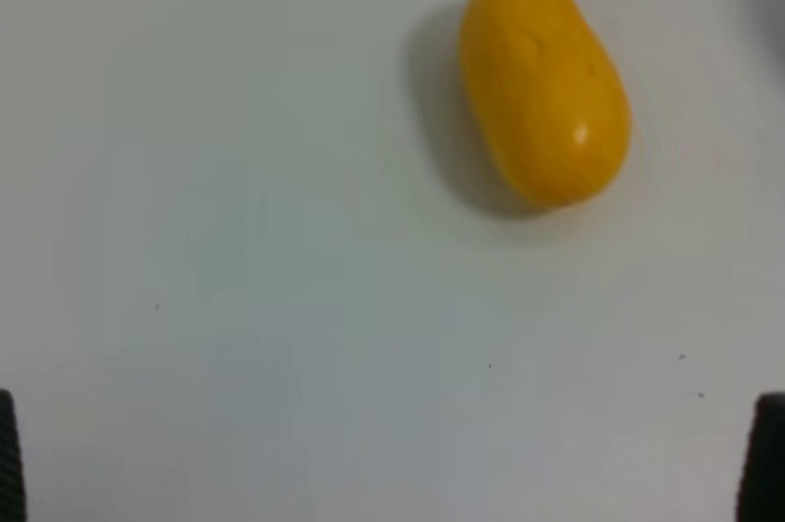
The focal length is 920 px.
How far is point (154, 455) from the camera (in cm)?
33.9
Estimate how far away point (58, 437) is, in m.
0.341
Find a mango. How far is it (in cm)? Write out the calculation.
Pixel: (544, 87)
Endpoints: (473, 114), (610, 58)
Span in pixels = √((610 - 473)² + (114 - 58)²) = 148 px
Real span ≈ 5.8 cm
Distance from the camera = focal length × real span / span in pixels = 920 × 5.8 / 148 = 36.1 cm
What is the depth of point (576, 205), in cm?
39.9
